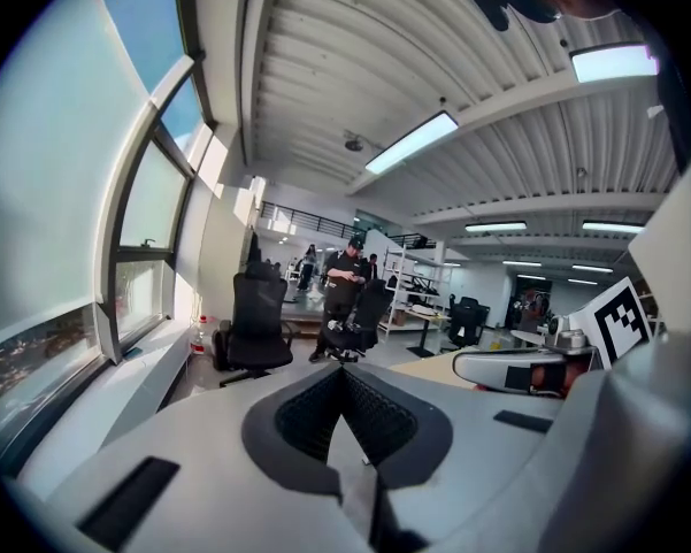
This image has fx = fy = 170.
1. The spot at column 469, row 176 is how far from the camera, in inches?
about 76.6in
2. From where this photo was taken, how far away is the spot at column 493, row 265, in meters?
about 4.204m
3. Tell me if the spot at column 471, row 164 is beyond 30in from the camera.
yes
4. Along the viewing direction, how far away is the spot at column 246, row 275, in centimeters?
about 142.9cm
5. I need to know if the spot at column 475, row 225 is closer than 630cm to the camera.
yes
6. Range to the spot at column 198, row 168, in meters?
about 1.224m
